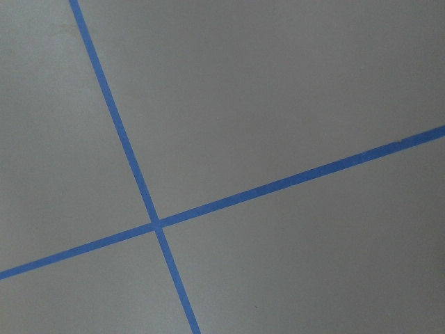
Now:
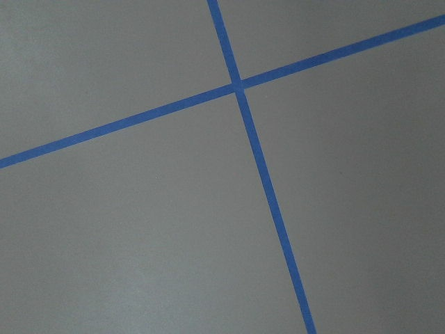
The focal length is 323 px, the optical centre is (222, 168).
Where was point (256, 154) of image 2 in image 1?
[177, 285]
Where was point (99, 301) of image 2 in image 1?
out of view
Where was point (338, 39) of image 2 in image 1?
[243, 183]
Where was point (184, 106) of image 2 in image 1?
[113, 241]
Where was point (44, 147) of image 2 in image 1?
[9, 271]
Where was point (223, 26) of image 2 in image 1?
[140, 173]
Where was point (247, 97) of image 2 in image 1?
[165, 234]
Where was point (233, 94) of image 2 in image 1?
[153, 232]
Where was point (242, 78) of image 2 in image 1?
[160, 218]
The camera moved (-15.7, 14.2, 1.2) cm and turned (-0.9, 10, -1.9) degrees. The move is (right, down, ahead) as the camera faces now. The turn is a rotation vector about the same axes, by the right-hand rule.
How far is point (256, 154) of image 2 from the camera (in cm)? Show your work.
In image 1: (177, 285)
Lens distortion: small
Without the rotation = (177, 285) rotated by (0.9, -10, 1.9) degrees = (114, 281)
Shift in x = 114 − 256 = -142 px
Pixels from centre = 114 − 222 = -108 px
Depth = (focal length × move right − pixels from centre × move ahead) ÷ shift = (323 × (-15.7) − (-108) × 1.2) ÷ (-142) = (-5071.1 − (-129.6)) ÷ (-142) = -4941.5 ÷ (-142) = 34.8 cm
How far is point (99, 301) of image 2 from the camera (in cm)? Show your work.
In image 1: out of view, so can't triangulate
Depth by eye ≈ 38.0 cm
